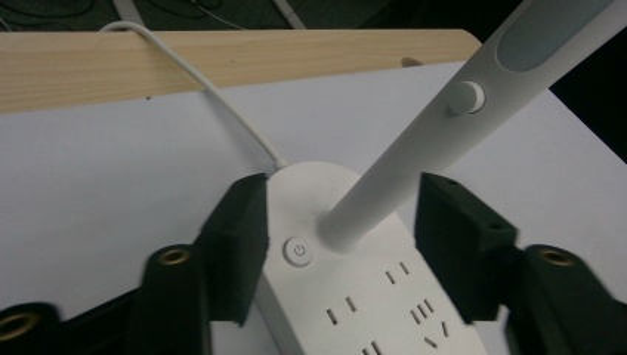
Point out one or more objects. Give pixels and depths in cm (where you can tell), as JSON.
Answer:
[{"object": "stem", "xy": [414, 169], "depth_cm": 11.5}, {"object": "wooden strip", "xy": [224, 62], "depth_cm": 30.1}, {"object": "white cord", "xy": [215, 92]}, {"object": "power button", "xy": [296, 252], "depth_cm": 16.6}]

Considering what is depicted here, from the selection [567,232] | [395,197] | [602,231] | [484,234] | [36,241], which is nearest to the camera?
[484,234]

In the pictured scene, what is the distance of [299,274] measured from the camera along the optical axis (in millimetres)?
163

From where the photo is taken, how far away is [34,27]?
98.8cm

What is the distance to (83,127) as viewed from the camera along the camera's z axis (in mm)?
194

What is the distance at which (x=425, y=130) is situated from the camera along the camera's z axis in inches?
4.35

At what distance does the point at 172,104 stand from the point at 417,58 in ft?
1.130

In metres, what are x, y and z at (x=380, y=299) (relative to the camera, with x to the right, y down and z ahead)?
(0.036, 0.065, 0.172)

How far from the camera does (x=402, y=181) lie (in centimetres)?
12.7

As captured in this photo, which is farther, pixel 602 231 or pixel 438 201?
pixel 602 231

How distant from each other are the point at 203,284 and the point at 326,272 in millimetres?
115

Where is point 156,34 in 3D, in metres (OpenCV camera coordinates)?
(-0.143, -0.129, 0.288)

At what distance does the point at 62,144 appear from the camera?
7.27 inches

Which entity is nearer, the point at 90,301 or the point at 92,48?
the point at 90,301

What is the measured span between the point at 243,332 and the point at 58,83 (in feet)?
0.716

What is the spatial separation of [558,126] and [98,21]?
1349mm

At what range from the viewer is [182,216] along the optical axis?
188 millimetres

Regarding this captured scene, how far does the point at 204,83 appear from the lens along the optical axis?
241 millimetres
